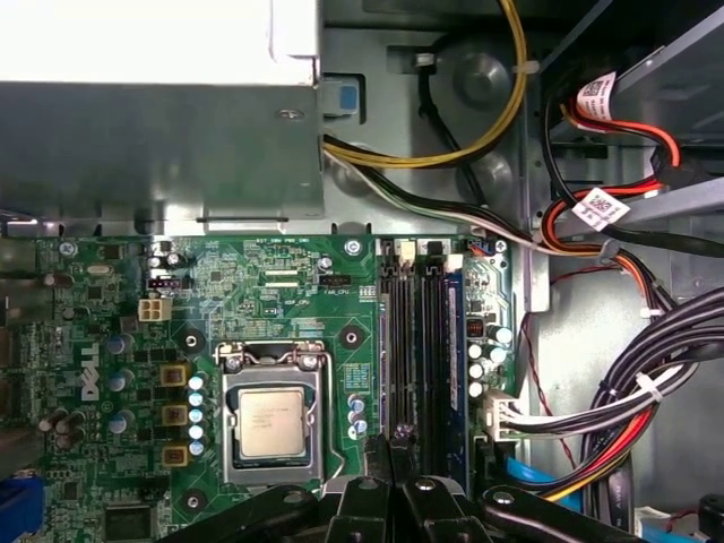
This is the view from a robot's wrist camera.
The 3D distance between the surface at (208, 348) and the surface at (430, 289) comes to 10.8cm.
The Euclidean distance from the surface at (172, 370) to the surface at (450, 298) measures 13.0cm.
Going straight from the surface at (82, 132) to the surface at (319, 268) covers 12.8cm.
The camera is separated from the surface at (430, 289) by 21.0cm.
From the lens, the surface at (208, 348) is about 21.0cm away.
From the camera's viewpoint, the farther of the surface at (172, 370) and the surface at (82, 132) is the surface at (172, 370).
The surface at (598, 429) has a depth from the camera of 17.2cm.
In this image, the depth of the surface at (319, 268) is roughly 21.3cm.
